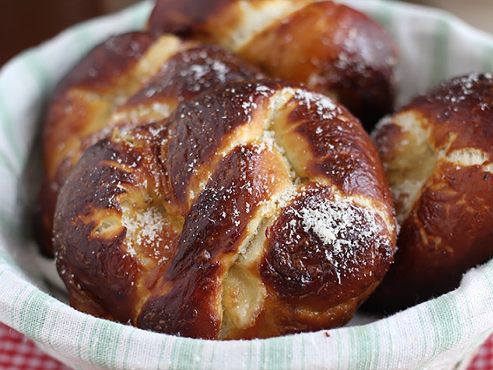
depth of the braided pretzel roll at column 229, row 216: 28.7 cm.
depth of pixel column 358, row 179: 29.5 cm.
lens-to-pixel column 453, row 211 distance: 30.6 cm.
measured depth of pixel column 208, row 256: 28.7 cm.
depth reading for pixel column 132, row 188: 30.3 cm.
distance the braided pretzel roll at column 229, row 216 to pixel column 132, row 188: 3.6 cm.
